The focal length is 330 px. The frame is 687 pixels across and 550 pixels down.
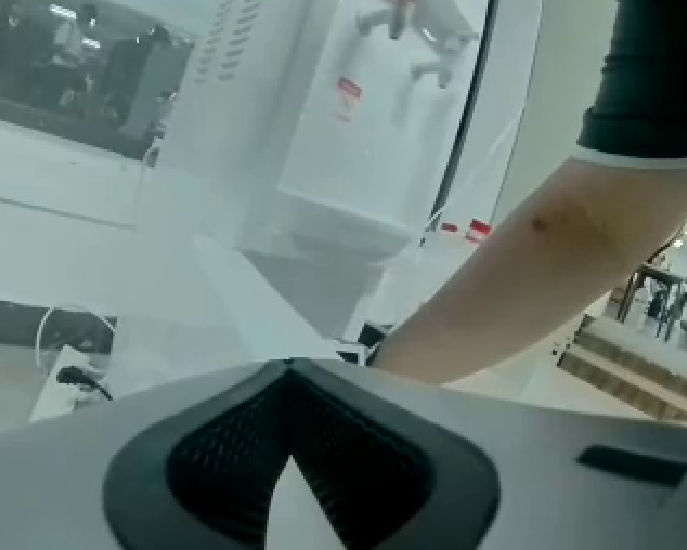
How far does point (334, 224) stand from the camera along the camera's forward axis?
31.9 centimetres

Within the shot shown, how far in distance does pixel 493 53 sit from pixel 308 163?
1.668 meters

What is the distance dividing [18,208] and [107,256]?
183 millimetres

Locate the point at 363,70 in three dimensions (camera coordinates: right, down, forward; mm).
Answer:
(26, -203, 290)

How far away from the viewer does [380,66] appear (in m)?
0.302

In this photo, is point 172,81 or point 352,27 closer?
point 352,27

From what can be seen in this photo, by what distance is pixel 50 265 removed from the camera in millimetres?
449

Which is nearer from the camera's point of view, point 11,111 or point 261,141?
point 261,141

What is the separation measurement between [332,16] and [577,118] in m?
1.435

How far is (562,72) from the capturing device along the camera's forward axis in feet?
3.832

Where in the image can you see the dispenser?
[319, 92]

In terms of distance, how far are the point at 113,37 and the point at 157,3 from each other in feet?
0.510

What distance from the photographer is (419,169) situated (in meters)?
0.416

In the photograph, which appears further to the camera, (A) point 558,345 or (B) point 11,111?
(A) point 558,345

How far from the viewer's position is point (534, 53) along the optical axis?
123.9cm

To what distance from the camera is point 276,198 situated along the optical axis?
252 mm

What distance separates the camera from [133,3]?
1.784 feet

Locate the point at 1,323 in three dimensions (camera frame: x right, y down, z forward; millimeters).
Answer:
(-606, 127, 410)
